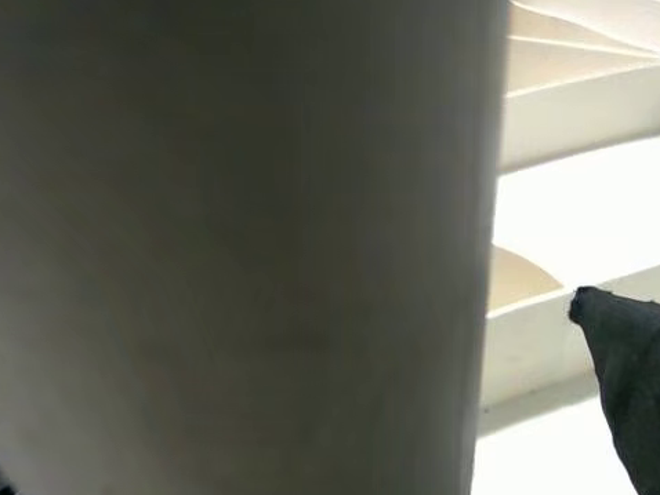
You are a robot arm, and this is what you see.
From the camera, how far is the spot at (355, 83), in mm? 49 millimeters
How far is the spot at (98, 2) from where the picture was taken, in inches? 1.7 inches
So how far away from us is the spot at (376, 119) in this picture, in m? 0.052 meters
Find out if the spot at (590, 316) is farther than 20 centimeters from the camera no
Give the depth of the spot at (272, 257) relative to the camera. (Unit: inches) 2.1 inches
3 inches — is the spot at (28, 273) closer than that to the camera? yes
